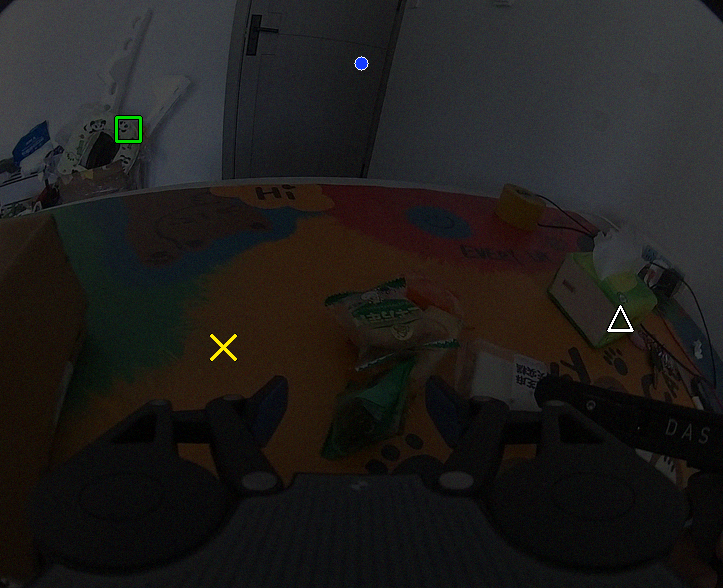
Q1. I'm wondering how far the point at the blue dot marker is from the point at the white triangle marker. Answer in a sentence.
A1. The direct distance between the point at the white triangle marker and the point at the blue dot marker works out to 1.794 meters.

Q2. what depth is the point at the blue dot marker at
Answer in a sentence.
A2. The depth of the point at the blue dot marker is 1.474 meters.

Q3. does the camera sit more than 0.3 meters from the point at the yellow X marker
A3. No

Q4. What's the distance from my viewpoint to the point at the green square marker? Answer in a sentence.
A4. Along the camera's viewing axis, the point at the green square marker is 1.030 meters out.

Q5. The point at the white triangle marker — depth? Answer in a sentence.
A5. The camera depth at the point at the white triangle marker is 0.256 meters.

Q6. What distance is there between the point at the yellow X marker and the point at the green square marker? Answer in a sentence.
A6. As the crow flies, the point at the yellow X marker to the point at the green square marker is 1.417 meters.

